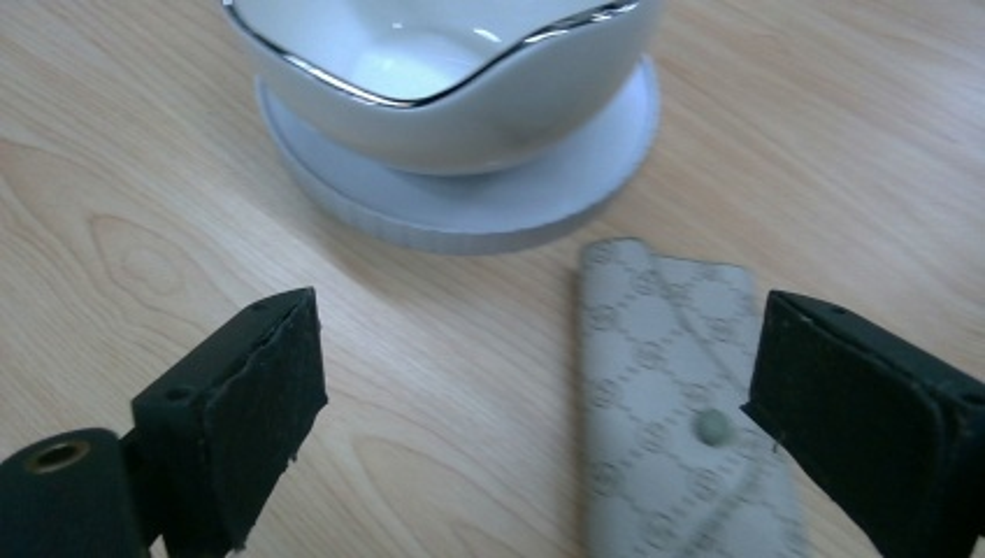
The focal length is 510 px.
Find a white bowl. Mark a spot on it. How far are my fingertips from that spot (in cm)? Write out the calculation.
Where the fingertips would meet: at (531, 308), depth ≈ 11.2 cm
White bowl: at (405, 70), depth ≈ 22.1 cm
Ahead = object depth - fingertip depth = 22.1 - 11.2 = 10.9 cm
Right of the fingertips ≈ -4.7 cm
Down from the fingertips ≈ -9.7 cm
Distance = √(ahead² + right² + down²) = √(10.9² + (-4.7)² + (-9.7)²) = 15.3 cm
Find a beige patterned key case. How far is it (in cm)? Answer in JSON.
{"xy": [693, 496], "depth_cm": 13.5}
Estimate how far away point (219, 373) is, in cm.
6.4
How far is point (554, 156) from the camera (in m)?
0.198
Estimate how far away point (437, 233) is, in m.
0.178
